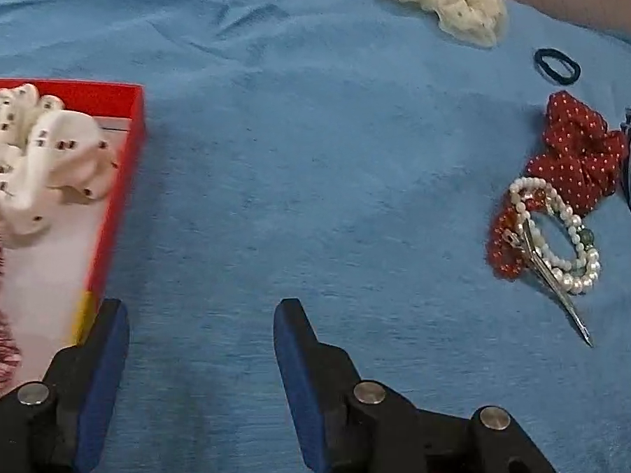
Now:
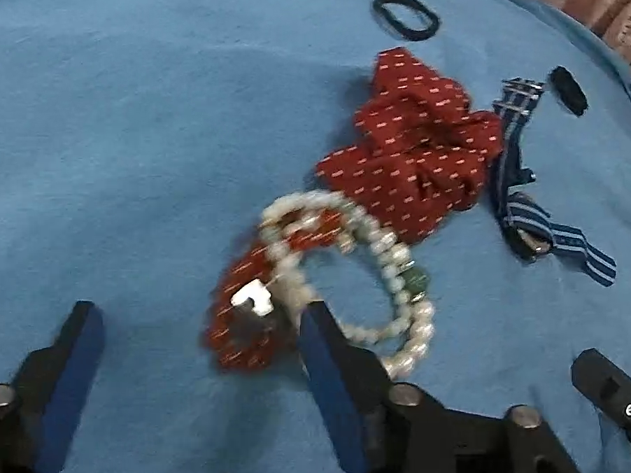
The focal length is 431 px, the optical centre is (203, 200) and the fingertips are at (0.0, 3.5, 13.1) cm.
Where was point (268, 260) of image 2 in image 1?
[516, 213]
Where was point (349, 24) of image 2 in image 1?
[524, 74]
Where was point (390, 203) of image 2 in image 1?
[568, 188]
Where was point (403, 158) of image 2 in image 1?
[574, 159]
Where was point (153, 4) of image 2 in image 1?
[407, 59]
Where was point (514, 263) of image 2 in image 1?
out of view
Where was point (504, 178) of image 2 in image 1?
out of view
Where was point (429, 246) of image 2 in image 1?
[591, 217]
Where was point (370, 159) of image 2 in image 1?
[556, 160]
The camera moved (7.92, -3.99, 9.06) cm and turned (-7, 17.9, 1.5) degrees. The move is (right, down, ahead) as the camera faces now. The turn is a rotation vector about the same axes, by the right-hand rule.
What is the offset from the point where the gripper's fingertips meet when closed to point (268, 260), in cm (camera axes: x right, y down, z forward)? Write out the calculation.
Same point in image 1: (516, 213)
Lens distortion: noticeable, but triangulation still works here
Without the rotation = (516, 213) rotated by (7, -17.9, -1.5) degrees = (344, 156)
Disparity in y = 156 - 260 = -104 px
Pixels from centre = 156 - 200 = -44 px
Depth = (focal length * move down - pixels from centre * move ahead) / disparity = (431 * (-3.99) - (-44) * 9.06) / (-104) = (-1719.69 - (-398.64)) / (-104) = -1321.05 / (-104) = 12.7 cm
Right of the camera = (x - centre x) * depth / focal length = (268 - 203) * 12.7 / 431 = 1.9 cm
Down from the camera = (y - centre y) * depth / focal length = (260 - 200) * 12.7 / 431 = 1.8 cm
Offset = (right, down, depth) - fingertips = (1.9, 1.8, 12.7) - (0.0, 3.5, 13.1) = (1.9, -1.7, -0.4) cm
Between the fingers? maybe
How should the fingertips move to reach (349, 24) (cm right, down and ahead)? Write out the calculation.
Same point in image 1: (524, 74)
Lens distortion: too large to triangulate
Depth ≈ 23.4 cm
Right of the camera ≈ 8.8 cm
Down from the camera ≈ -10.6 cm
Offset = (right, down, depth) - fingertips = (8.8, -10.6, 23.4) - (0.0, 3.5, 13.1) = (8.8, -14.1, 10.3) cm
Between the fingers? no
